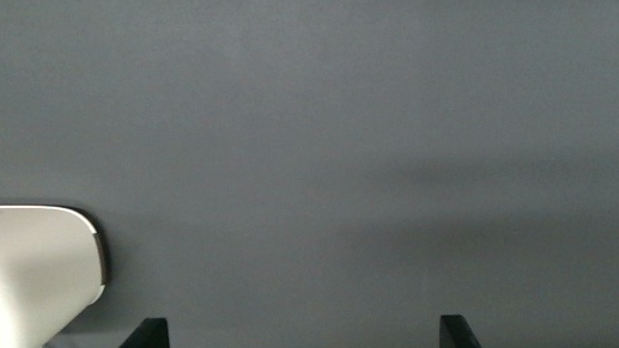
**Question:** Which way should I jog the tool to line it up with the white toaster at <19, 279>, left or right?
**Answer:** left

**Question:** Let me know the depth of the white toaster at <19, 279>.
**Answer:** 44.2 centimetres

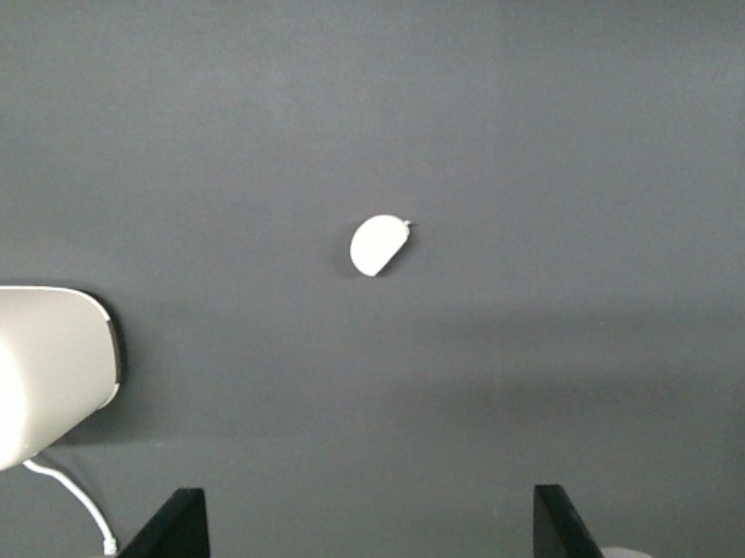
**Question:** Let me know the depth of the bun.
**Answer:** 54.0 centimetres

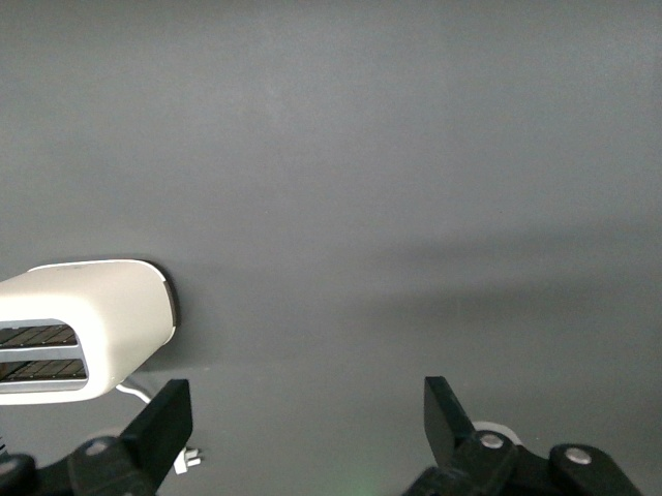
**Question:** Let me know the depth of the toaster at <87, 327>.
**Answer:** 42.3 centimetres

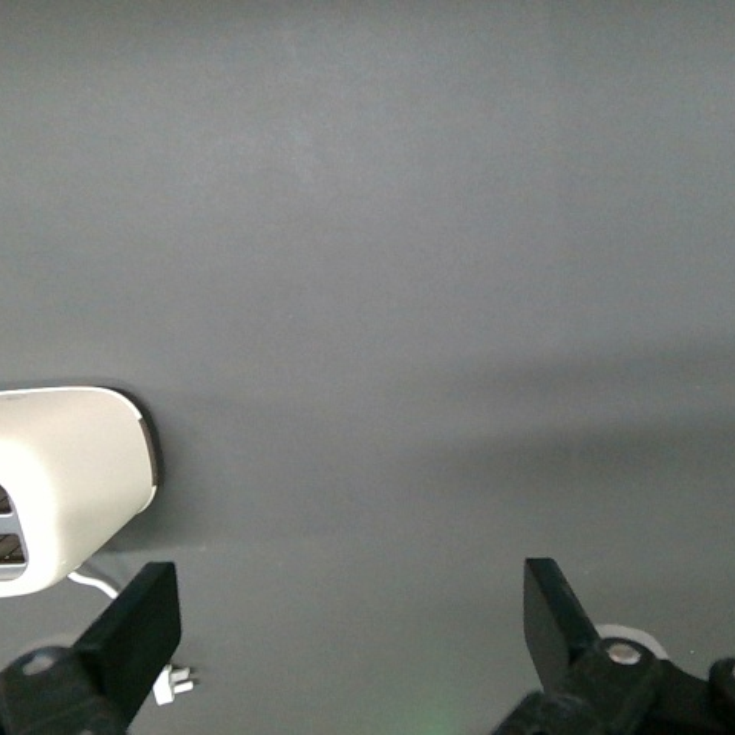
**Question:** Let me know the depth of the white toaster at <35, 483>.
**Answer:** 42.7 centimetres

